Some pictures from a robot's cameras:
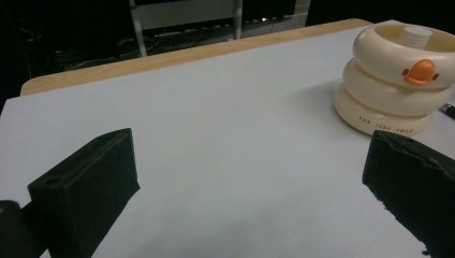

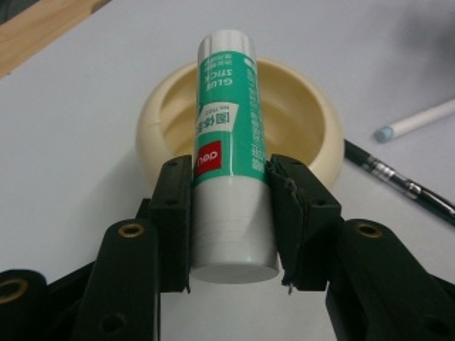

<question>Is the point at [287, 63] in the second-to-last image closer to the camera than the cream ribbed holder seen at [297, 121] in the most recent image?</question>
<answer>no</answer>
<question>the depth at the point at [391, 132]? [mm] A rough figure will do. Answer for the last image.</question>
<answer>264 mm</answer>
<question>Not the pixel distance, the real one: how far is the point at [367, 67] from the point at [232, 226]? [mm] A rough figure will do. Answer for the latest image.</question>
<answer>301 mm</answer>
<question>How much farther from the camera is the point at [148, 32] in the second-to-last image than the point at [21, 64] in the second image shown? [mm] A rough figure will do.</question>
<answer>1606 mm</answer>
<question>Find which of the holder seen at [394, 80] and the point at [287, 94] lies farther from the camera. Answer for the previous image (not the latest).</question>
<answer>the point at [287, 94]</answer>
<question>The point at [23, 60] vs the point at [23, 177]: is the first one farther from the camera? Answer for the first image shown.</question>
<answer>yes</answer>
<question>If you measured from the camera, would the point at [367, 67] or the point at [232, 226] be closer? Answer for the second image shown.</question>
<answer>the point at [232, 226]</answer>
